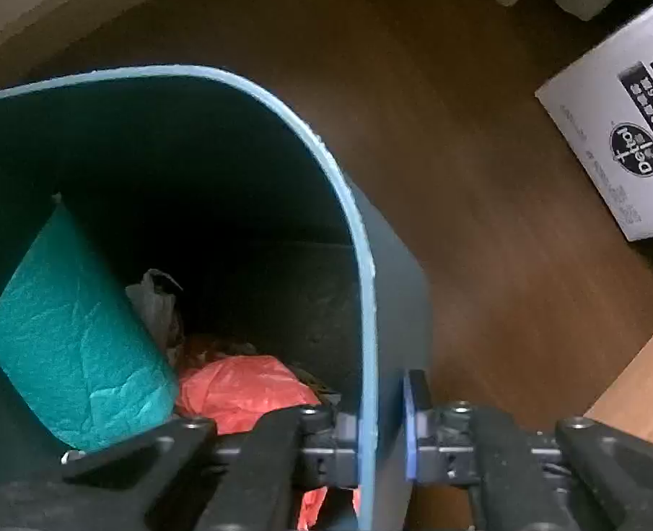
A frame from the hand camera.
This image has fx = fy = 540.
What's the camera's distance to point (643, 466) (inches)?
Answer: 2.6in.
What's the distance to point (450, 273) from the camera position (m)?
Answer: 0.457m.
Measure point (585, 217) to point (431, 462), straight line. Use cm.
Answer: 46.8cm.
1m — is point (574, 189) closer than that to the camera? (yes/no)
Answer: Yes.
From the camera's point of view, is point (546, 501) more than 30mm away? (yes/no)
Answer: Yes.
